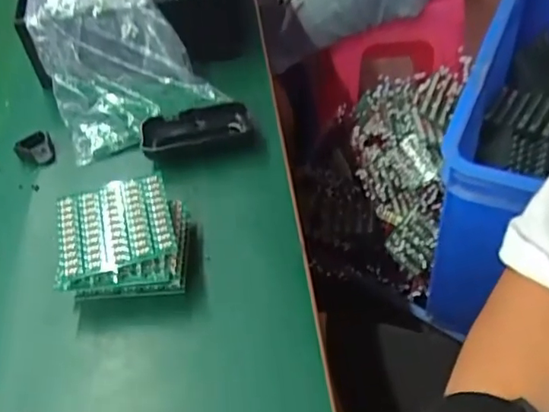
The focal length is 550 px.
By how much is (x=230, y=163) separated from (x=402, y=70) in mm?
1463

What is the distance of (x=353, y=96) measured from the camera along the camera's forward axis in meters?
1.351

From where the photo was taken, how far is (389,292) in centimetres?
88.7

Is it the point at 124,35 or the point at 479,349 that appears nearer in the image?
the point at 479,349

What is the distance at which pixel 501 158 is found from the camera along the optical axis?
849 mm

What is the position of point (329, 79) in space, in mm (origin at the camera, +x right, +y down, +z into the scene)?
(129, -295, 1288)

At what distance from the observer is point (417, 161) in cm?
88.9

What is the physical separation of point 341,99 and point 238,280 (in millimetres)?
940

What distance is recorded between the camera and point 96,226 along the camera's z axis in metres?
0.436

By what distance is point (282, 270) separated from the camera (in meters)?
0.495

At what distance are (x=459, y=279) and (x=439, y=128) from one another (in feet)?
0.798

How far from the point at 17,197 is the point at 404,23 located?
3.296 ft

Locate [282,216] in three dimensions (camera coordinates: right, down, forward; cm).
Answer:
(0.8, 1.0, 53.0)

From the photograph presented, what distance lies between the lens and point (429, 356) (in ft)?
1.956

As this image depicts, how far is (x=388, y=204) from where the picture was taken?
929 millimetres

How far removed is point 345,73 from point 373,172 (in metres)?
0.469

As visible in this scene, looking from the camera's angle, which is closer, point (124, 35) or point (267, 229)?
point (267, 229)

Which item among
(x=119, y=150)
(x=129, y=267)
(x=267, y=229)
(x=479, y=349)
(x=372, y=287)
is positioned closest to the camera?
(x=479, y=349)

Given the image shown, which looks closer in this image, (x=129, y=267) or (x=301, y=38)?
(x=129, y=267)

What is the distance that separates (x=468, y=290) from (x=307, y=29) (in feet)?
2.209

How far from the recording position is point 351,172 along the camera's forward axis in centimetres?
95.2

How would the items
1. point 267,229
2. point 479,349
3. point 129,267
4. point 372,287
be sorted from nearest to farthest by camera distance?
point 479,349 < point 129,267 < point 267,229 < point 372,287

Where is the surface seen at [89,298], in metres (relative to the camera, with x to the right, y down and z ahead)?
(-0.149, 0.074, 0.445)
